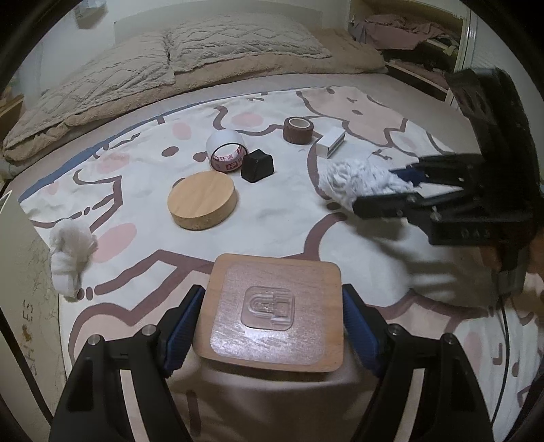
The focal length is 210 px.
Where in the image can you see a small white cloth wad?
(70, 255)

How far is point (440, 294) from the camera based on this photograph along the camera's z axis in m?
0.131

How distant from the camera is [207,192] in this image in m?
0.183

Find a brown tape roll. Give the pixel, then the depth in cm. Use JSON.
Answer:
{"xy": [298, 130], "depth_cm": 25.0}

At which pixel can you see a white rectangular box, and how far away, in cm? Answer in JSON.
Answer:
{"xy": [330, 143], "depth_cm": 23.9}

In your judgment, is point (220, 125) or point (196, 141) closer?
point (196, 141)

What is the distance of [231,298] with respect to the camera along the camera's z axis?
4.04 inches

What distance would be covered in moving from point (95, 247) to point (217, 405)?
0.608 ft

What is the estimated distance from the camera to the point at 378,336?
68 mm

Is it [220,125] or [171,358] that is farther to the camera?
[220,125]

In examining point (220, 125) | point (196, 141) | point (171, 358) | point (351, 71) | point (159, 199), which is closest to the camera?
point (171, 358)

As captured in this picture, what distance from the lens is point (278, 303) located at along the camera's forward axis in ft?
0.331

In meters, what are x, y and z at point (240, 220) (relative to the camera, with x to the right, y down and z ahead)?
(-0.025, -0.011, 0.180)

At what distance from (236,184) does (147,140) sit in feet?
0.599

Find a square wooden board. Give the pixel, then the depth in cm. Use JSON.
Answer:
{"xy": [274, 311], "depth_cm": 9.8}

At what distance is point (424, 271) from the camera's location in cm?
14.5

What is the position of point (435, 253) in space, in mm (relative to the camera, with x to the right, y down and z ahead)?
(162, 20, 157)

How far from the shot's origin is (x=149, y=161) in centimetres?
23.6

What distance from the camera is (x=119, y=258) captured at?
154mm

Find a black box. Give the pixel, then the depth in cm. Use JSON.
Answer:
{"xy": [257, 166], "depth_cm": 20.5}

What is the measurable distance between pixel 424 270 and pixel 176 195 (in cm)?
23.9

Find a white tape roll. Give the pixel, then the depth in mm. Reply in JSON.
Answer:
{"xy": [226, 151], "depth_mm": 203}

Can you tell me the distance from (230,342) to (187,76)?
2.343 feet
